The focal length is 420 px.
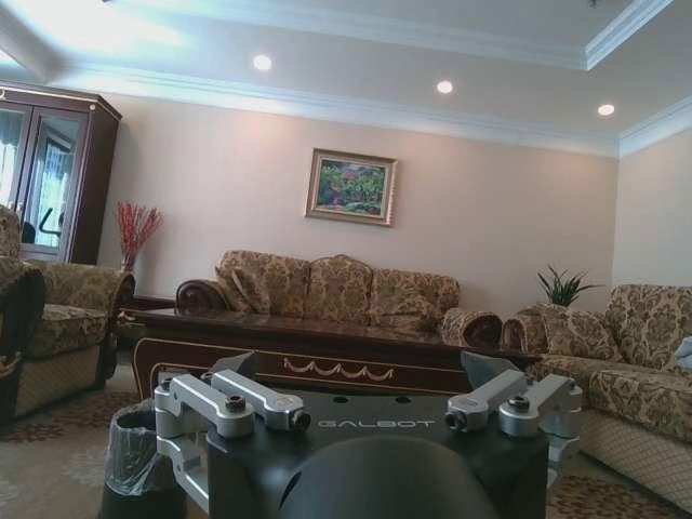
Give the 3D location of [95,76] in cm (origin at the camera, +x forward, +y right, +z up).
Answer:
(382.1, -223.6, 169.7)

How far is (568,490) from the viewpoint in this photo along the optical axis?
1.570 metres

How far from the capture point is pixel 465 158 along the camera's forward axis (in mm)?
3978

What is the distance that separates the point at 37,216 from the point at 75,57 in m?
1.481

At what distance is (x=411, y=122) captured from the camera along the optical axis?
3.968 metres

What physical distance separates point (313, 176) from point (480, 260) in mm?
1718

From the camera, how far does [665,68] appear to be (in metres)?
2.966

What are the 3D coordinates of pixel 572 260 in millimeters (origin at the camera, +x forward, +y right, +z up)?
(3951, 2169, 21)

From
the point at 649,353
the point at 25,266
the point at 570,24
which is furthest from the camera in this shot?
the point at 570,24

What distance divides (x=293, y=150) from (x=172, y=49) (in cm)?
126.9

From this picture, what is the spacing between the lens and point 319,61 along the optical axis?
132.81 inches

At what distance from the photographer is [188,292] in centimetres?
282.2

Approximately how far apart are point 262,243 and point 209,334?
2166 mm

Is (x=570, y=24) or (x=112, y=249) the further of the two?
(x=112, y=249)

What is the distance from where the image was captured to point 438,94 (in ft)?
12.121

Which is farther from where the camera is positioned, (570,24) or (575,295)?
(575,295)

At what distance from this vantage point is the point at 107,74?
3830 mm

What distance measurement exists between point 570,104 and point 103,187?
4.081 metres

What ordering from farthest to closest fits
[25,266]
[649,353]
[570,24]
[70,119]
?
[70,119]
[570,24]
[649,353]
[25,266]

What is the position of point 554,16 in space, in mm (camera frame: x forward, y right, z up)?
(2749, 1395, 1611)

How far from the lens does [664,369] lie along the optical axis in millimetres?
2220

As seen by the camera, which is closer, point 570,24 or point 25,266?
point 25,266

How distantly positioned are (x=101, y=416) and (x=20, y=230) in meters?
1.226
